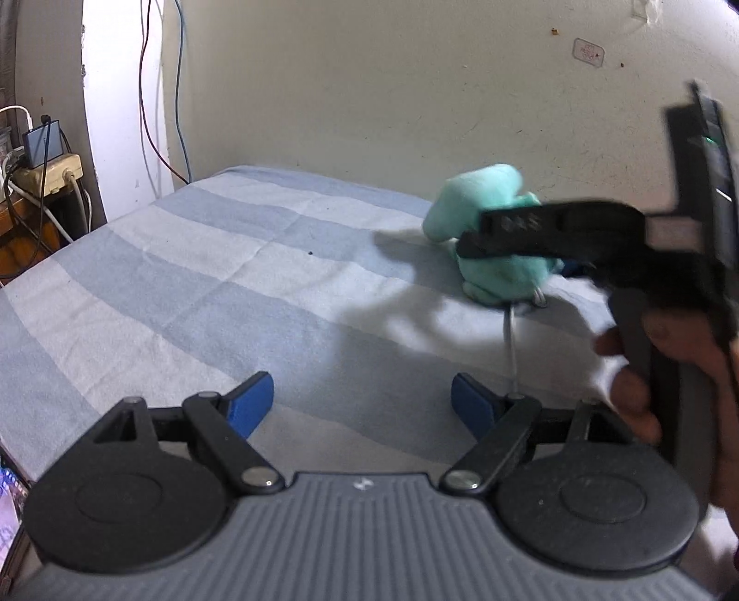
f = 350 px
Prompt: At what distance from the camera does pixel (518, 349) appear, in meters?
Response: 0.194 meters

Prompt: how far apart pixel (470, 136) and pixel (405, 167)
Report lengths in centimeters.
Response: 8.4 centimeters

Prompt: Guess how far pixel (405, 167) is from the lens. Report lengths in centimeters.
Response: 37.0 centimeters

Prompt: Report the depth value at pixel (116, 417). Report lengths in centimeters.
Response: 7.6 centimeters

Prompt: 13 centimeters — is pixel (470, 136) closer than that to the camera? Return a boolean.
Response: false

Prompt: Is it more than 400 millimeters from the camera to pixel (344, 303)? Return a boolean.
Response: false

